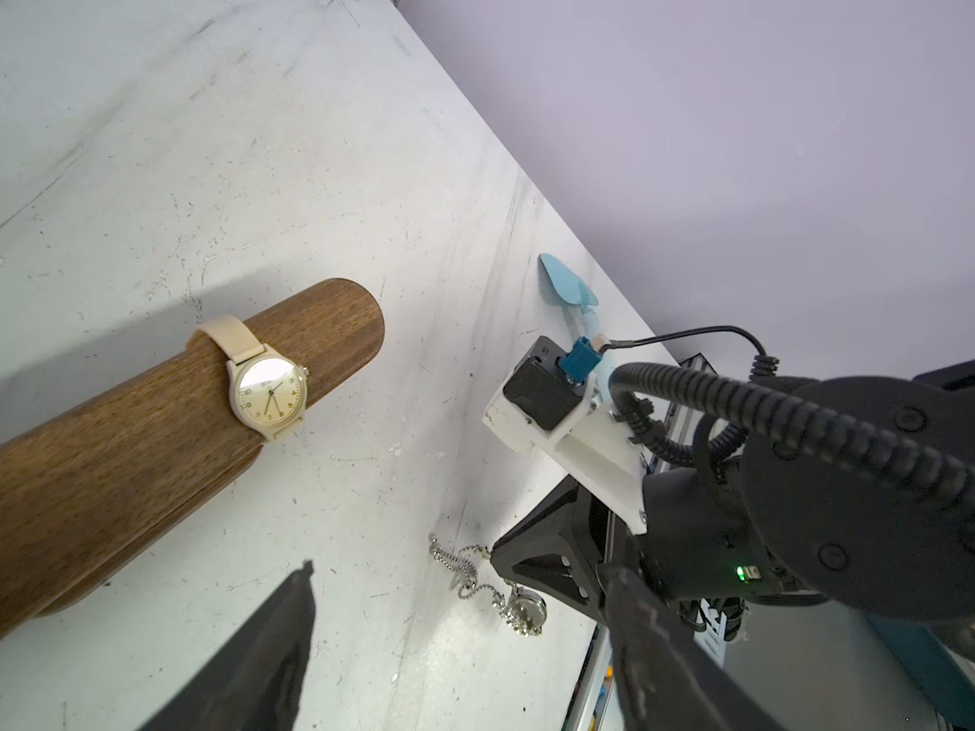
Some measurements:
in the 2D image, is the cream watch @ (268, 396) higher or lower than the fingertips The cream watch @ (268, 396) is higher in the 2D image.
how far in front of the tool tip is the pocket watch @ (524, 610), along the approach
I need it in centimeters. Around 11.8 cm forward.
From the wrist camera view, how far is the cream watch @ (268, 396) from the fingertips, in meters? 0.130 m in a straight line.
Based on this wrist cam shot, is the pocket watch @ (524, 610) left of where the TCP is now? No
